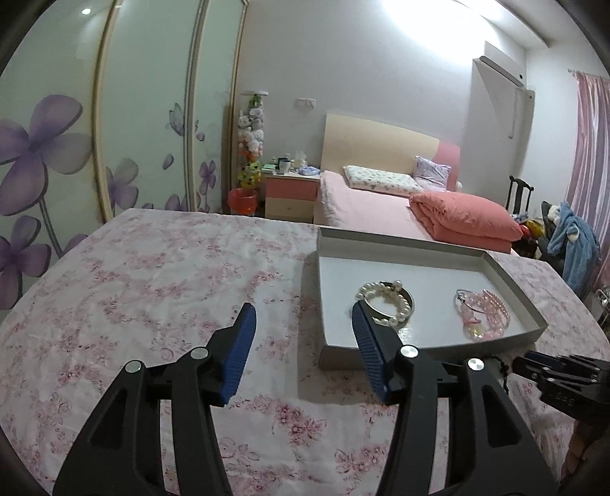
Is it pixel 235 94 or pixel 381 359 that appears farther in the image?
pixel 235 94

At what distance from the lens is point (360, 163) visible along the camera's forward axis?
2.059m

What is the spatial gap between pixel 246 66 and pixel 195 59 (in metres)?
0.897

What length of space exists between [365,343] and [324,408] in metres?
0.099

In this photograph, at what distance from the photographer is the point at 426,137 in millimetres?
1920

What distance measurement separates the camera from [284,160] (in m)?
1.978

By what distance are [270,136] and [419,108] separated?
1.500 m

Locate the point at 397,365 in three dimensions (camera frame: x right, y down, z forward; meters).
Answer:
(0.032, 0.041, 0.070)

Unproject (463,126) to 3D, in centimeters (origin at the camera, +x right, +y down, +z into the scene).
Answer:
(170.5, -130.8, 185.2)

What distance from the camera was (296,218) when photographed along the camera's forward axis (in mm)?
2057

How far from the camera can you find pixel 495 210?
3.594ft

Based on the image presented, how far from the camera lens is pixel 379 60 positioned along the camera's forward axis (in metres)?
1.618

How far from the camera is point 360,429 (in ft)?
0.429

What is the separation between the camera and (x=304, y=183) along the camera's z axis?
1906 millimetres

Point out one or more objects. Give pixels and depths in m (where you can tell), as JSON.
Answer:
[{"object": "pink floral cloth", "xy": [153, 286], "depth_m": 0.233}, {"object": "metal bangle", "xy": [387, 301]}, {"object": "flower-printed wardrobe", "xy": [57, 153]}, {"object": "shallow grey tray", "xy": [507, 281]}, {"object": "nightstand", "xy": [292, 195], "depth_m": 1.959}, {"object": "pearl string", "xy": [482, 313]}]

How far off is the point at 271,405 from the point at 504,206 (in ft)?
11.053

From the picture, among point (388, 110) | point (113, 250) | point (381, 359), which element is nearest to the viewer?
point (381, 359)

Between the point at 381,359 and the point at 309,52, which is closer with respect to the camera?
the point at 381,359
